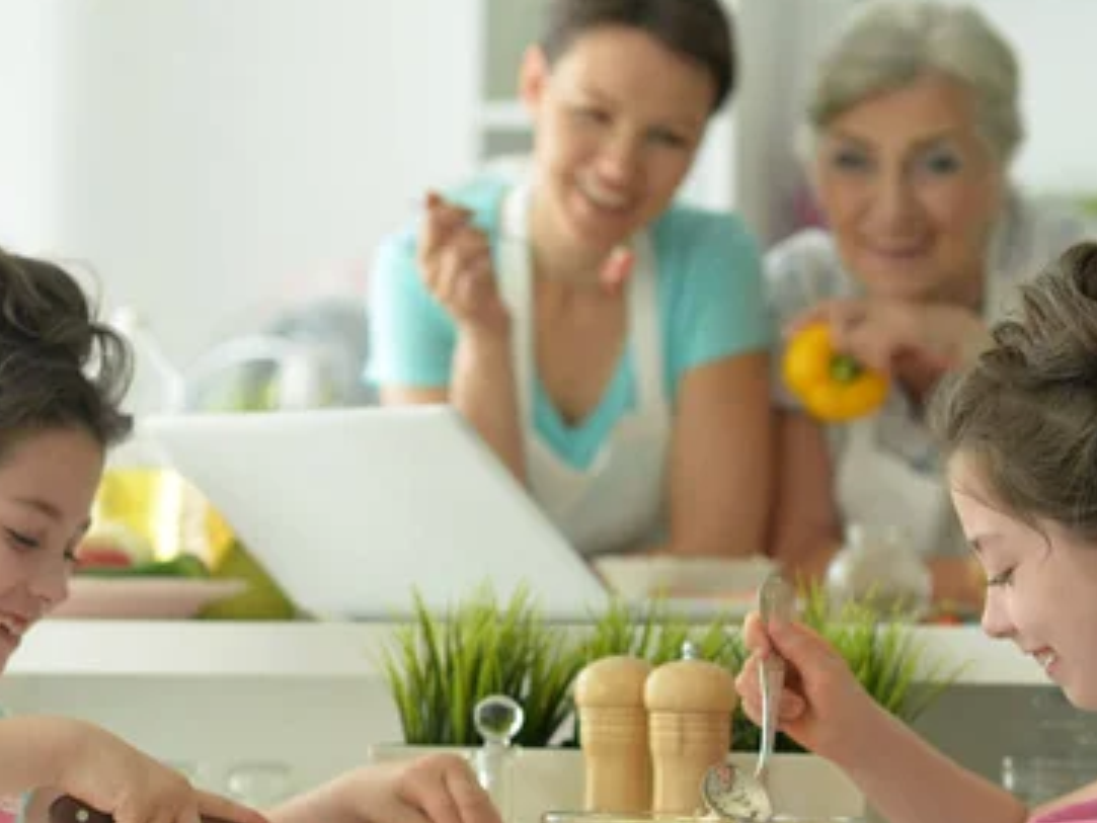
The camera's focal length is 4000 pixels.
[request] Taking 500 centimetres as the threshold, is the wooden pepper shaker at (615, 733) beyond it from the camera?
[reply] No.
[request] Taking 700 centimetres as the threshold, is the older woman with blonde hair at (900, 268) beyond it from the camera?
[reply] No.
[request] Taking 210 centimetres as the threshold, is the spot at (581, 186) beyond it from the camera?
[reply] Yes.
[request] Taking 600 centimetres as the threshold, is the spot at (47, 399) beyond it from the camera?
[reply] No.
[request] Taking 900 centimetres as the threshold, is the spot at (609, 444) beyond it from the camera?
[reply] No.
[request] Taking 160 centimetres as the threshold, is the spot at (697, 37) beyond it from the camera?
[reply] Yes.
